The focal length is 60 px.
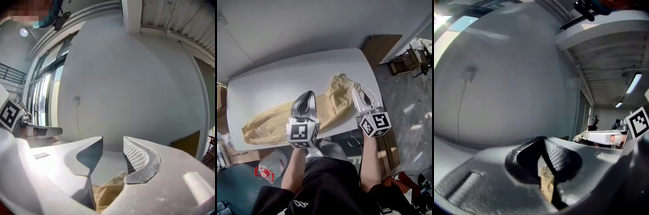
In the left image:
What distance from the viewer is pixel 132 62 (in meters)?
0.609

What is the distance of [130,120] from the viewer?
22.94 inches

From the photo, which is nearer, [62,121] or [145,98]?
[145,98]

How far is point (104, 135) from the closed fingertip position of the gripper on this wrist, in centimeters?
58.2

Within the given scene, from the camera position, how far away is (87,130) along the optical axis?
693 mm

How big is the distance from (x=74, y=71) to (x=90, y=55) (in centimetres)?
31.4

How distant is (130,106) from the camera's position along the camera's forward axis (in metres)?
0.591

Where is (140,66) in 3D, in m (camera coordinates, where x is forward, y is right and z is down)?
(0.583, 0.371, -0.473)

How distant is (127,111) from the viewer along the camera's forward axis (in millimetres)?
596

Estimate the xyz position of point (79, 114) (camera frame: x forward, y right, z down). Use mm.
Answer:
(733, -335, 88)

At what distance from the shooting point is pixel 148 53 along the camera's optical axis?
561 mm

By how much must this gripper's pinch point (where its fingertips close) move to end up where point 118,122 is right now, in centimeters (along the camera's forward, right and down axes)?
(50.3, 10.5, 9.7)

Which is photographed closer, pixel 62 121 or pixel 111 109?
pixel 111 109

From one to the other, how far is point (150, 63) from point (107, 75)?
1.774 ft

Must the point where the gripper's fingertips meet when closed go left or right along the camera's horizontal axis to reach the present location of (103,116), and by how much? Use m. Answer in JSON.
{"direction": "left", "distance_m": 0.041}

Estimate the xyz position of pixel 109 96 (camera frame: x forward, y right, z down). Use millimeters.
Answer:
(652, 19, -116)

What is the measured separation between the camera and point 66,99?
31.47 inches

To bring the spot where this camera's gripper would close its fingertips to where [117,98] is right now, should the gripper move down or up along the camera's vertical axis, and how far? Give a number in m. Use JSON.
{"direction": "up", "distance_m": 0.143}

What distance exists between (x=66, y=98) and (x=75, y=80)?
0.887 ft

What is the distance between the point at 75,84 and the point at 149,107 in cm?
91.6

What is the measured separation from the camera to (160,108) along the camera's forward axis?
1.680 feet

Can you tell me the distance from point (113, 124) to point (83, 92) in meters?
0.506

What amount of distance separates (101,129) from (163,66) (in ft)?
3.430

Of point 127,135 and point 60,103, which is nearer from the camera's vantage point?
point 127,135

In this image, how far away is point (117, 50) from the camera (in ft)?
2.176
